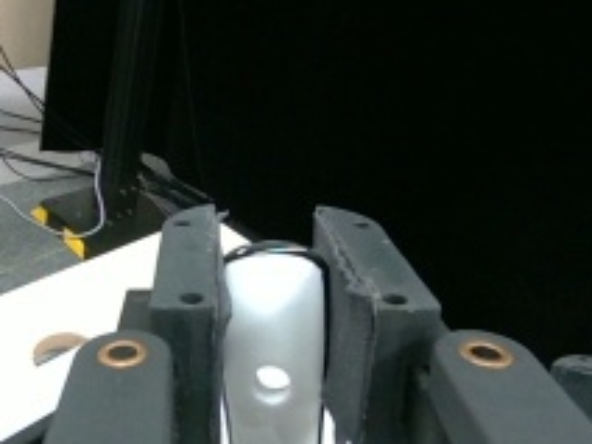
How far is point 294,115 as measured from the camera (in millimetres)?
1331

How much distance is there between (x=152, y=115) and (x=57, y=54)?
291 millimetres

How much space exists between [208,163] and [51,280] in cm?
105.2

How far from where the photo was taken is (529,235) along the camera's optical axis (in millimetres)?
1113

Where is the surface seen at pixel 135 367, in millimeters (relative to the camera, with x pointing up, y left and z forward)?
(-16, 17, 63)

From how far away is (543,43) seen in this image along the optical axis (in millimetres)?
1018

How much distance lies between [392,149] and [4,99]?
4.799 feet

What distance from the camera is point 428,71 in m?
1.132

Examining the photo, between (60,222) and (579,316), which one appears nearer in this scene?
(579,316)

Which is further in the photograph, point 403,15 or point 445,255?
point 445,255

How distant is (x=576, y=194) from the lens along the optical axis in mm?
1052

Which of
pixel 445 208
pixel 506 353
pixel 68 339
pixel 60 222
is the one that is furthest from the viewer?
pixel 60 222

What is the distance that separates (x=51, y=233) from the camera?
1599 millimetres

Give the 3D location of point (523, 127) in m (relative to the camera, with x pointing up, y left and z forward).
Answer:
(0.160, -0.376, 1.070)

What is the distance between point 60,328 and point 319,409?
1.395 feet

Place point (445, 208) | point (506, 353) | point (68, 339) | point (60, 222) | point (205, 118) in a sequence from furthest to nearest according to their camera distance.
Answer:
point (60, 222), point (205, 118), point (445, 208), point (68, 339), point (506, 353)

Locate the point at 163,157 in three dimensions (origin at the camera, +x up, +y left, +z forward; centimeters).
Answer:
(17.8, 37.0, 164.2)

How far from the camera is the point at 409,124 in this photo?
1.182 metres

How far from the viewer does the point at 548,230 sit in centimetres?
109.2

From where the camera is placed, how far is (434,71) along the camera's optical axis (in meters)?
1.126

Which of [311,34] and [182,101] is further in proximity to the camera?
[182,101]

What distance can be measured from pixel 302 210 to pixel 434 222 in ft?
1.041

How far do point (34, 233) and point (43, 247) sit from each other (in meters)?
0.064
